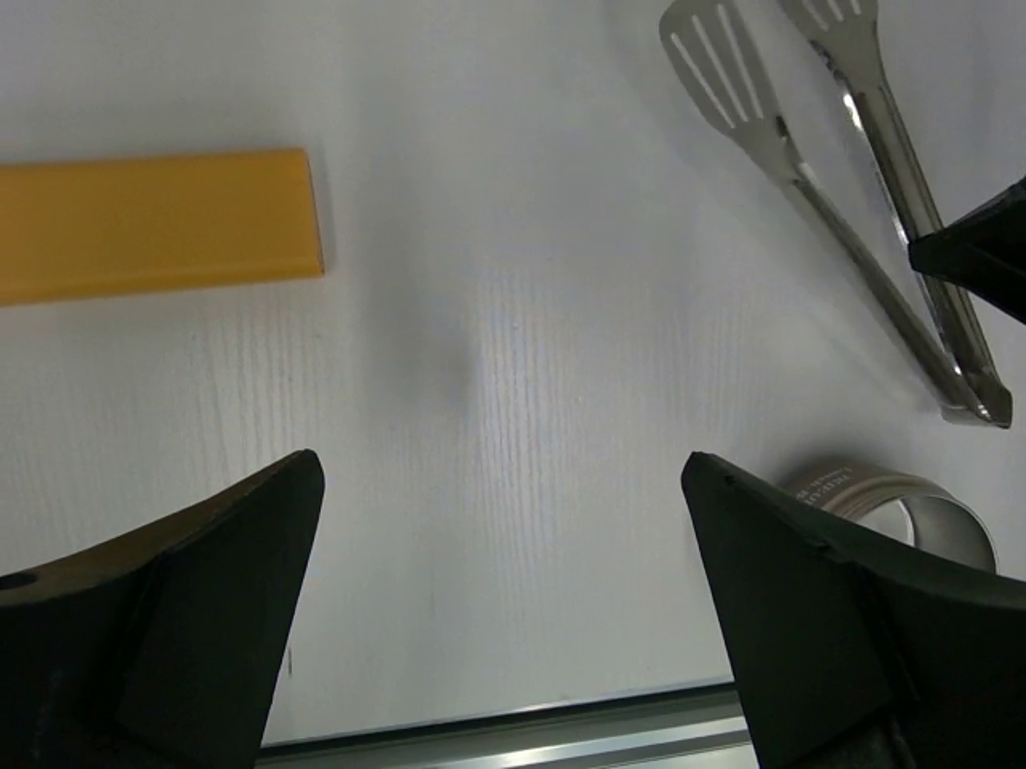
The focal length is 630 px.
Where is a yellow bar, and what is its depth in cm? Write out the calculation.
Location: (105, 228)
Opposite edges: (151, 159), (162, 290)
Size in pixels = sqrt((162 - 151)^2 + (290 - 159)^2) = 131 px
Actual size: about 4.9 cm
Distance from the camera = focal length * actual size / size in pixels = 630 * 4.9 / 131 = 23.6 cm
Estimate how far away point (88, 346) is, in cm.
25.8
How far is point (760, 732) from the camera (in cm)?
10.9
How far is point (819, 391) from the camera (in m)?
0.333
